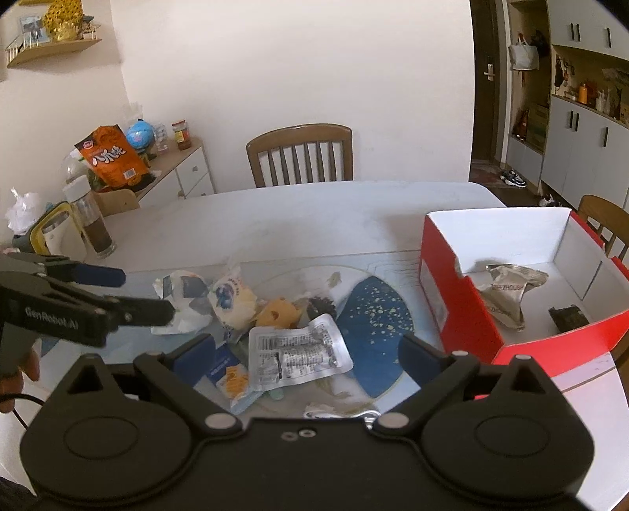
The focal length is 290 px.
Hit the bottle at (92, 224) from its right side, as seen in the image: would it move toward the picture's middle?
no
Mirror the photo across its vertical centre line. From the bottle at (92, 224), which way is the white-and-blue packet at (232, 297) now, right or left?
left
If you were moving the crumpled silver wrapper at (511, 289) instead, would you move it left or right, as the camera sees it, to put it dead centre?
left
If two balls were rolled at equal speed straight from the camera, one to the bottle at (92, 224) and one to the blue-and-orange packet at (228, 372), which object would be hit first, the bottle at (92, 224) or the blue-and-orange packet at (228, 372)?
the blue-and-orange packet
